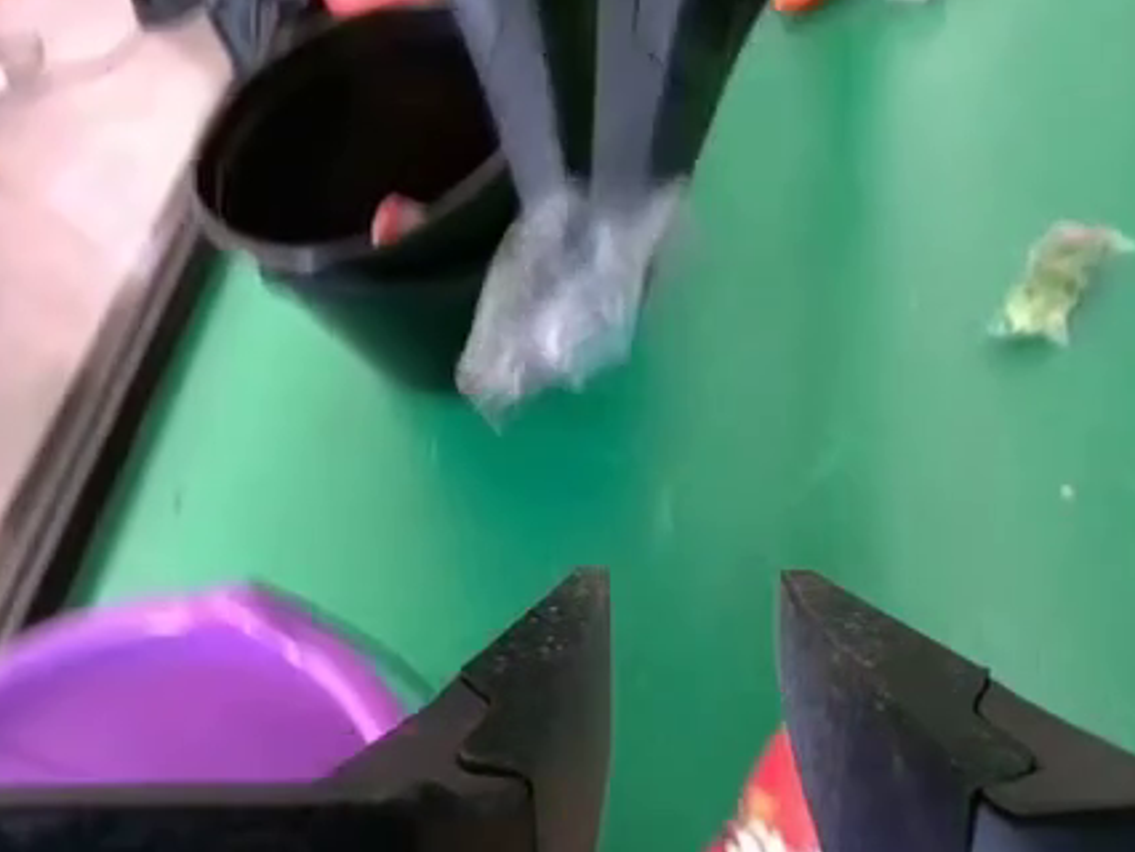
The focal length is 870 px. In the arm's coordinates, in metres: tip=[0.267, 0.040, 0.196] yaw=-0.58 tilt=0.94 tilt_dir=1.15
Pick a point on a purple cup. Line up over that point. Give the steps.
Purple cup: pixel (131, 714)
Where the gripper would land: (785, 841)
Error right in the picture ≈ -0.167 m
Error up in the picture ≈ 0.023 m
Picture right, in the arm's axes = (cos(yaw), sin(yaw)) = (cos(-0.58), sin(-0.58)) = (0.836, -0.548)
Picture up, in the arm's axes = (-sin(yaw), cos(yaw)) = (0.548, 0.836)
Move = error right * picture right + error up * picture up = -0.167 * (0.836, -0.548) + 0.023 * (0.548, 0.836) = (-0.127, 0.111) m
New position = tip + move = (0.267, 0.040) + (-0.127, 0.111) = (0.140, 0.151) m
Length of the move = sqrt((-0.127)^2 + 0.111^2) = 0.169 m
Lined up to begin with (within 0.02 m)? 0.169 >= 0.02, so no
